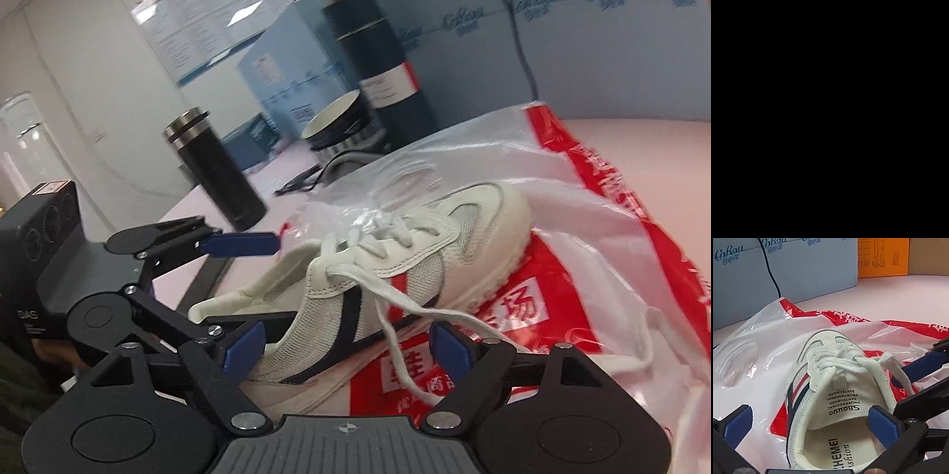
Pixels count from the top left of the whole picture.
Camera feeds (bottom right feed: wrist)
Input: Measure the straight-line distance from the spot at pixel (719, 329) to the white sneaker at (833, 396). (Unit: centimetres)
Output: 33.7cm
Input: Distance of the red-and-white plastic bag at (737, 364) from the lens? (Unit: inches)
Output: 10.9in
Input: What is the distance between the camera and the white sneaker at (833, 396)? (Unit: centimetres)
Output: 16.2cm
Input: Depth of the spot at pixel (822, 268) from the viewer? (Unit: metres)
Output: 0.470m
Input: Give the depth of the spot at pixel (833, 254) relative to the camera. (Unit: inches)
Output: 18.4in
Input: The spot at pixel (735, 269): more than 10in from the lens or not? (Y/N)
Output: Y
